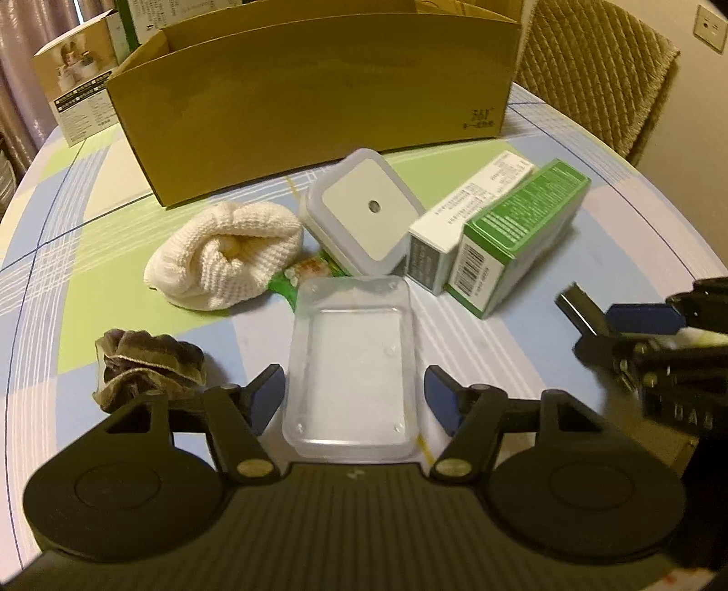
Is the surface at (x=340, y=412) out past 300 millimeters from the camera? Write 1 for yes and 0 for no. 0
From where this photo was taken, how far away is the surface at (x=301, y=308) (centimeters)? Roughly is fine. 18 centimeters
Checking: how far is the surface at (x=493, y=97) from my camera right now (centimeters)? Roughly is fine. 26 centimeters
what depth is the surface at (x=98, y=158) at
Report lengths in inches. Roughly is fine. 13 inches
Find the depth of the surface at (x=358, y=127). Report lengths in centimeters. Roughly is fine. 25 centimeters
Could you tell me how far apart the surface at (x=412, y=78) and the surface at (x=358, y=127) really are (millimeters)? 60 millimeters
